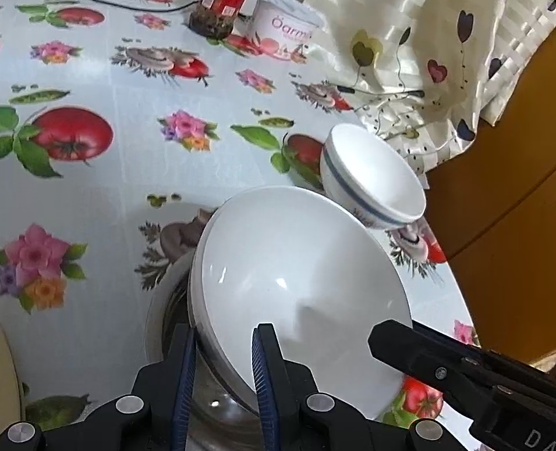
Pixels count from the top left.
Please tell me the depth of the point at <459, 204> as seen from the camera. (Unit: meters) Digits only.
0.998
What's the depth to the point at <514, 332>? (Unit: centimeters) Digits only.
83.5
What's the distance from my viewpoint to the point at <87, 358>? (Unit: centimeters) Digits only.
15.8
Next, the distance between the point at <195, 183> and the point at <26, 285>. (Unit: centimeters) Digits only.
14.8
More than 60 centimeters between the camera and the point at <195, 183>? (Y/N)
N
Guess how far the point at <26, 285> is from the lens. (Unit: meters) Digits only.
0.160
